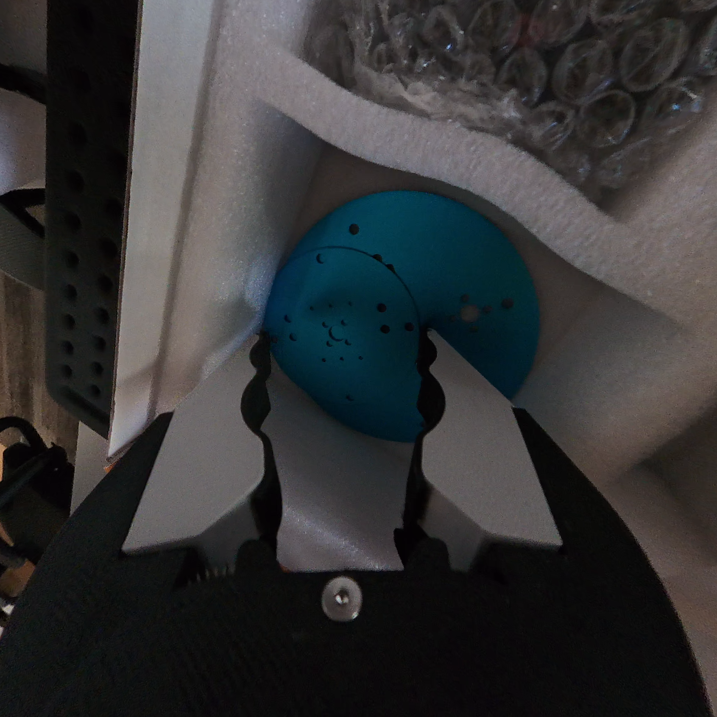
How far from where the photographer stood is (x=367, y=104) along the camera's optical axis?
76 mm

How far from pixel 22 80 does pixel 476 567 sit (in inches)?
12.28

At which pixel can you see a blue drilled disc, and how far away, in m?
[337,342], 0.168 m

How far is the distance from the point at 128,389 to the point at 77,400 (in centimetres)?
16.7

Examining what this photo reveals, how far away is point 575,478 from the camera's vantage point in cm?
7.4

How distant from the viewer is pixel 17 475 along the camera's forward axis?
0.857 meters

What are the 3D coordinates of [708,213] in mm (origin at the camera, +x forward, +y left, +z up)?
(68, -67, 28)

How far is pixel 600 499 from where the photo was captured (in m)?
0.069

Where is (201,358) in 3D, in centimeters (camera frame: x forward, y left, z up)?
(12.5, 5.9, -0.1)

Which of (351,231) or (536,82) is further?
(351,231)

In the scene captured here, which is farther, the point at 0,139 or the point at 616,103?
the point at 0,139

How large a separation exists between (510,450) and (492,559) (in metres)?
0.027

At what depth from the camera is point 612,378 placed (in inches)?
3.58

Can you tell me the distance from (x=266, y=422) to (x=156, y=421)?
78 millimetres

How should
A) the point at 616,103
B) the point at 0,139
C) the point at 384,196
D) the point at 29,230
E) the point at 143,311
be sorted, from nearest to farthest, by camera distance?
the point at 616,103 → the point at 143,311 → the point at 384,196 → the point at 0,139 → the point at 29,230

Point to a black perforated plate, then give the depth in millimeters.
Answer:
(82, 219), 172 millimeters

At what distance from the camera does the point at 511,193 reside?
7.5 cm

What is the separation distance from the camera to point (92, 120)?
149 millimetres

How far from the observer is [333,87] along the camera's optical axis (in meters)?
0.076
